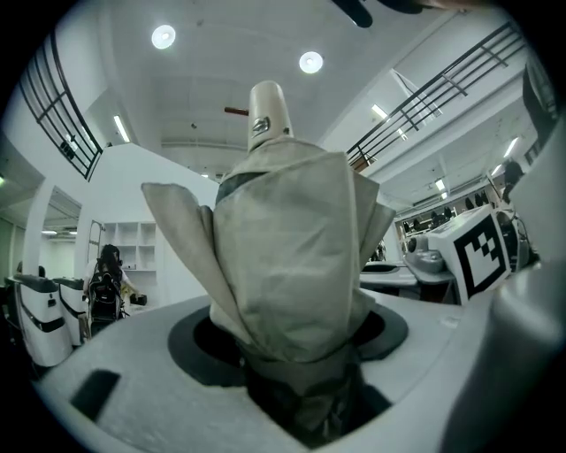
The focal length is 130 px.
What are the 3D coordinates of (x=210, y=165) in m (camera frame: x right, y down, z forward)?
(-3.322, -2.663, 5.145)

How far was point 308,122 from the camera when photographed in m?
3.988

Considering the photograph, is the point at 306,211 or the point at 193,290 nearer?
the point at 306,211

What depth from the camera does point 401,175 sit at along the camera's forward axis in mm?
2120

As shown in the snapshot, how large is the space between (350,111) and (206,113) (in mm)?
4814

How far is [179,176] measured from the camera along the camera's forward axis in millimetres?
1716

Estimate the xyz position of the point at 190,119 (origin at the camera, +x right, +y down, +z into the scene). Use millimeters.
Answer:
(-3107, -3491, 3126)

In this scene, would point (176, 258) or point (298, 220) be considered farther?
point (176, 258)

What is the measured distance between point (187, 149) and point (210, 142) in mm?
939

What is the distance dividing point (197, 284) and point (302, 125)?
17.569ft

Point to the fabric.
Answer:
(292, 266)

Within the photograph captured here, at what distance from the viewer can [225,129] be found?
3927 mm

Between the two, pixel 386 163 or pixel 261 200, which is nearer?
pixel 261 200

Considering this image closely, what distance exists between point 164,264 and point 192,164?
5.280 meters

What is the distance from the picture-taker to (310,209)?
9.5cm

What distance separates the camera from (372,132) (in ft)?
8.401

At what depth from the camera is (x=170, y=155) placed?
3974mm

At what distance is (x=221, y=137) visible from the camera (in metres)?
4.187
